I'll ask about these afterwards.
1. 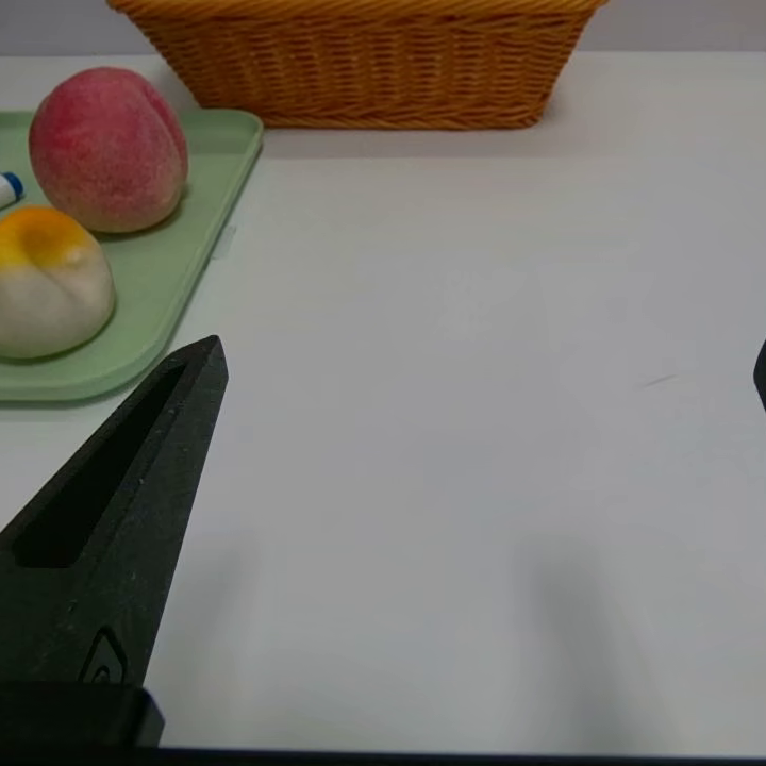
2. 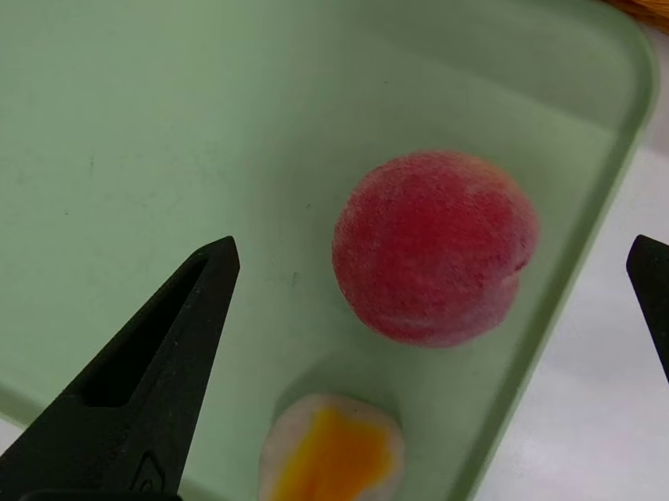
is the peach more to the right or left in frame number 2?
right
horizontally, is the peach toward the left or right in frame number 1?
left
